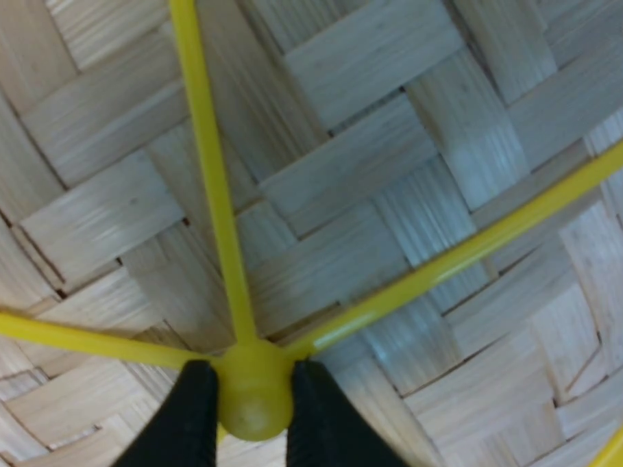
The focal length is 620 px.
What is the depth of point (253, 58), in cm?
10.4
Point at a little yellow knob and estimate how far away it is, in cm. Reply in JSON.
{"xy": [254, 367], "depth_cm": 11.2}
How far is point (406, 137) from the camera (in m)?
0.11
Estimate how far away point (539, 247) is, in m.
0.12
